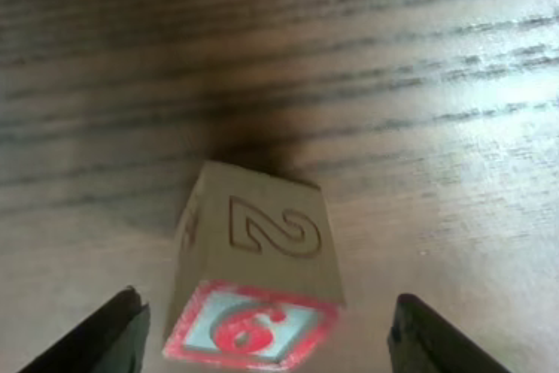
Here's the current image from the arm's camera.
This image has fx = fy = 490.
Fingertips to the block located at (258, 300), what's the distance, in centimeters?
About 1.0 cm straight-line.
